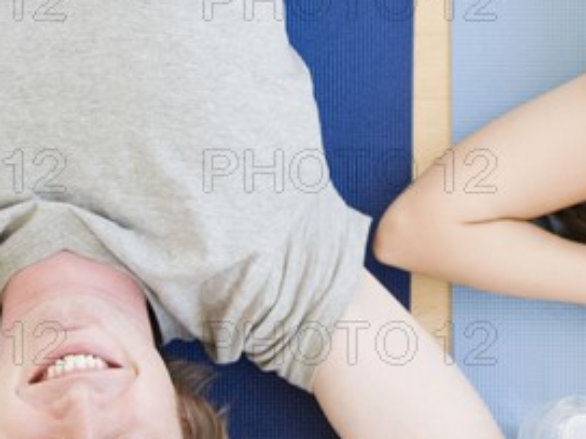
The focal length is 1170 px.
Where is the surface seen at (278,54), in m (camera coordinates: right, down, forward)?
(-0.01, -0.17, 1.21)

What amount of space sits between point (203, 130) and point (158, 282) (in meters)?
0.16

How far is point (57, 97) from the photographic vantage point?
114 cm

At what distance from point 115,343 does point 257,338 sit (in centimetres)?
18

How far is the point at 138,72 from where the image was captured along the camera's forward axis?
3.73ft

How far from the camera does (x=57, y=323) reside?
1111 mm

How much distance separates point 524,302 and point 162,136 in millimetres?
523

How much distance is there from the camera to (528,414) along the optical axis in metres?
1.40

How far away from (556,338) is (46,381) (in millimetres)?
635

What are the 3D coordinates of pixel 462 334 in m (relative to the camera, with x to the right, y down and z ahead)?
(0.21, 0.14, 1.42)

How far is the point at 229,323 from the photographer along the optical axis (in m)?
1.22

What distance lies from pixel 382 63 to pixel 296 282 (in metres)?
0.37

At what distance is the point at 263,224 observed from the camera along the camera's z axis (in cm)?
116

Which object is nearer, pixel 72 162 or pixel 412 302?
pixel 72 162

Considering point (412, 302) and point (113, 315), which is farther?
point (412, 302)

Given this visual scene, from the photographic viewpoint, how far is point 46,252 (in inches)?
45.6

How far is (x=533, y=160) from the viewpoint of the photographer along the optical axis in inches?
51.0

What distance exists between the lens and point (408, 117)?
4.72ft

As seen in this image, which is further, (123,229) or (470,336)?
(470,336)

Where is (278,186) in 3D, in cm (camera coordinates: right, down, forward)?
(-1, -3, 117)

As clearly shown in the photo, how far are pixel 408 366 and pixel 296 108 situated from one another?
0.29 meters
